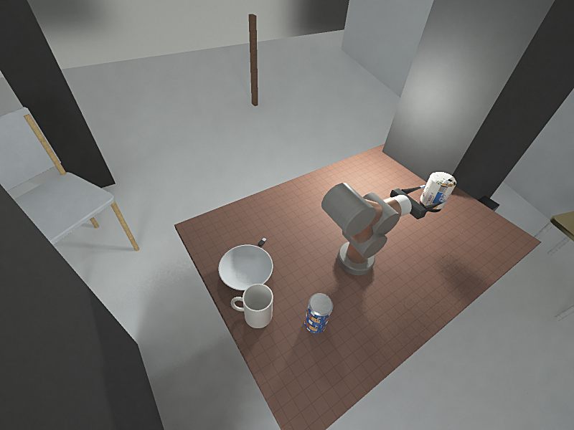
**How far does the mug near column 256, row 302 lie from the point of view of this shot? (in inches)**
about 35.2 inches

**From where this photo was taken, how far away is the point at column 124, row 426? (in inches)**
about 32.3 inches

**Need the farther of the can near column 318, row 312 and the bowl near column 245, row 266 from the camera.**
the bowl

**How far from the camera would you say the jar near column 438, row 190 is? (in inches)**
about 38.0 inches

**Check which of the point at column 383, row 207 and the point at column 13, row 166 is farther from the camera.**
the point at column 13, row 166

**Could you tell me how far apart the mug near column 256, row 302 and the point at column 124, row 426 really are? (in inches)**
about 19.6 inches

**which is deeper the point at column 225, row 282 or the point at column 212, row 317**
the point at column 212, row 317

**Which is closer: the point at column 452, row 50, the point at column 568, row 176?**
the point at column 452, row 50

